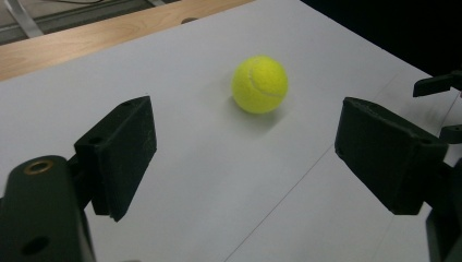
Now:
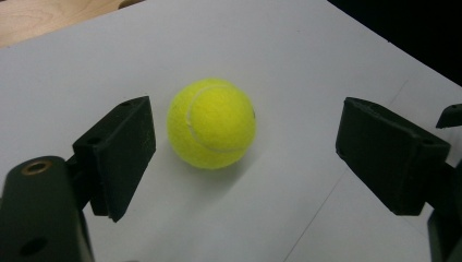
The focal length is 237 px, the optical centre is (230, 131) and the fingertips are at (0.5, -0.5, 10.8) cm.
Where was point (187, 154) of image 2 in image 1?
[246, 99]
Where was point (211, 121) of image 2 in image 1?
[263, 75]
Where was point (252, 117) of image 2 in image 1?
[286, 78]
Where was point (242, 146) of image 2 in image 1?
[281, 94]
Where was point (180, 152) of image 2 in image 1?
[241, 97]
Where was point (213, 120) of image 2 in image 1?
[264, 74]
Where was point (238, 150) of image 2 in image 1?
[278, 96]
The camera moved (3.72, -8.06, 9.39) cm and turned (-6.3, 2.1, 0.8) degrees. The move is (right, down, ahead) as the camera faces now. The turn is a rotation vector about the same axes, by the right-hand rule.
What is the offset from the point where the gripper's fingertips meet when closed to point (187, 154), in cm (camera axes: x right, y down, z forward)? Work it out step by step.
In image 1: (246, 99)
Lens distortion: small
Without the rotation = (246, 99) rotated by (6.3, -2.1, -0.8) degrees = (237, 72)
Shift in y = 72 - 154 = -82 px
Pixels from centre = 72 - 131 = -59 px
Depth = (focal length * move down - pixels from centre * move ahead) / shift = (237 * (-8.06) - (-59) * 9.39) / (-82) = (-1910.22 - (-554.01)) / (-82) = -1356.21 / (-82) = 16.5 cm
Right of the camera = (x - centre x) * depth / focal length = (187 - 230) * 16.5 / 237 = -3.0 cm
Down from the camera = (y - centre y) * depth / focal length = (154 - 131) * 16.5 / 237 = 1.6 cm
From the fingertips = (right, down, depth) - fingertips = (-3.0, 1.6, 16.5) - (0.5, -0.5, 10.8) = (-3.5, 2.1, 5.7) cm
Between the fingers? no
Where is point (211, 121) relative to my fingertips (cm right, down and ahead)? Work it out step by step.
In image 1: (263, 75)
Lens distortion: small
Without the rotation = (263, 75) rotated by (6.3, -2.1, -0.8) degrees = (254, 47)
Shift in y = 47 - 121 = -74 px
Pixels from centre = 47 - 131 = -84 px
Depth = (focal length * move down - pixels from centre * move ahead) / shift = (237 * (-8.06) - (-84) * 9.39) / (-74) = (-1910.22 - (-788.76)) / (-74) = -1121.46 / (-74) = 15.2 cm
Right of the camera = (x - centre x) * depth / focal length = (211 - 230) * 15.2 / 237 = -1.2 cm
Down from the camera = (y - centre y) * depth / focal length = (121 - 131) * 15.2 / 237 = -0.6 cm
From the fingertips = (right, down, depth) - fingertips = (-1.2, -0.6, 15.2) - (0.5, -0.5, 10.8) = (-1.7, -0.1, 4.4) cm
Between the fingers? no
